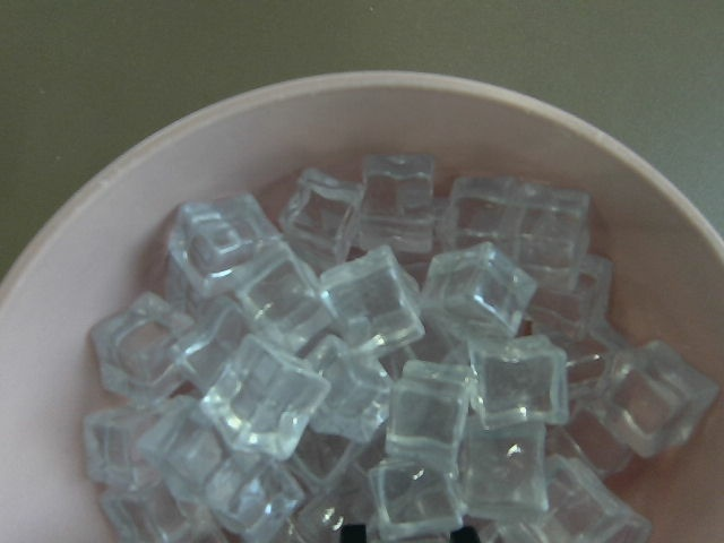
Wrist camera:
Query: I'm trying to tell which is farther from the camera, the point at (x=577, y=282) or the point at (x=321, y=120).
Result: point at (x=577, y=282)
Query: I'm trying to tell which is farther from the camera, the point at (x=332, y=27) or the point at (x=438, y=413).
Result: point at (x=332, y=27)
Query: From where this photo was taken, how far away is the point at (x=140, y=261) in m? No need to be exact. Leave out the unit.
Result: 0.15
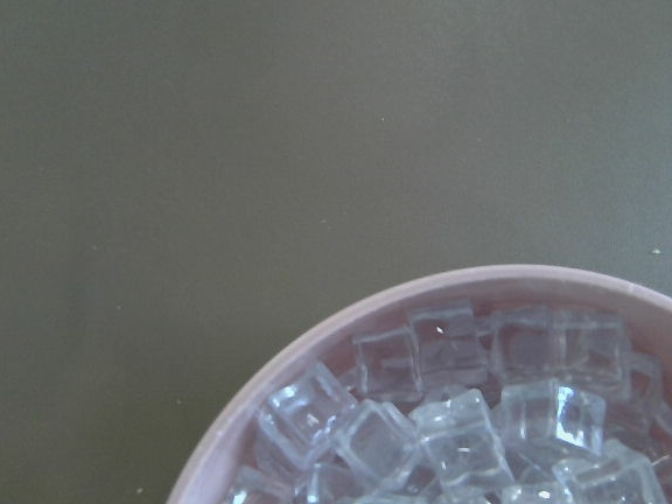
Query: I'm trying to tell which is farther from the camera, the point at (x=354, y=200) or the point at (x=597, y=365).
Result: point at (x=354, y=200)
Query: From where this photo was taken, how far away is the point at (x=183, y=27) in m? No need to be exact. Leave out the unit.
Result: 0.24
